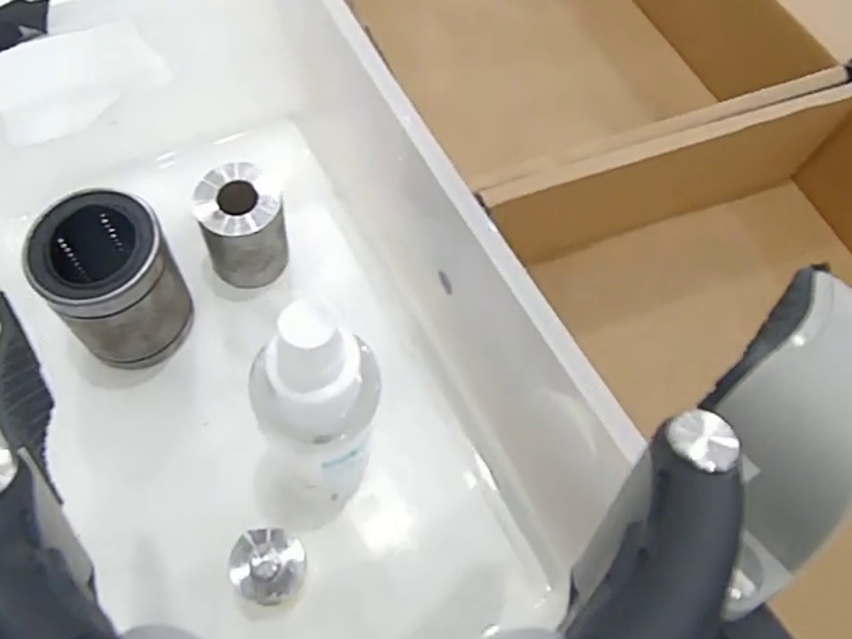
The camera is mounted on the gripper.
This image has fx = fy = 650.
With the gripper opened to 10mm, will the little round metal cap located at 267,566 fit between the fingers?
no
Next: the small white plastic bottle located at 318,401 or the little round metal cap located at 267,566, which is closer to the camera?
the small white plastic bottle
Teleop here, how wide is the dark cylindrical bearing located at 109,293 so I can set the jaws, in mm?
around 46mm
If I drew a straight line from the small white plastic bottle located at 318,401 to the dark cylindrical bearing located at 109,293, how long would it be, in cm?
around 10.4cm
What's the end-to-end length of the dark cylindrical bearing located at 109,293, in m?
around 0.078m
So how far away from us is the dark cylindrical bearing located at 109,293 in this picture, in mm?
around 233mm
